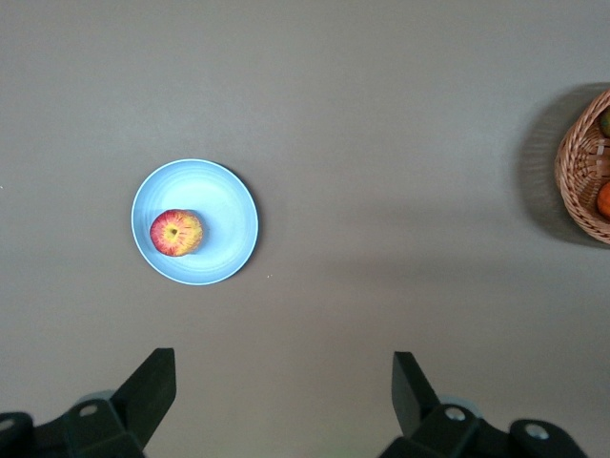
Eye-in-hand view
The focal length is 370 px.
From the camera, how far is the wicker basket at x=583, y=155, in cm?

Depth: 55.1 cm.

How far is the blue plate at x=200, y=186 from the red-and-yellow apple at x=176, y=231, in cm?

8.5 cm or so.

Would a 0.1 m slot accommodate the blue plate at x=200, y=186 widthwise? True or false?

false

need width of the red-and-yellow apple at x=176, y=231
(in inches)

Around 2.9 in across.

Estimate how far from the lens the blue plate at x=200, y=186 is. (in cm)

That's 58.2 cm.

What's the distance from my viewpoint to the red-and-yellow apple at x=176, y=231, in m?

That's 0.541 m.

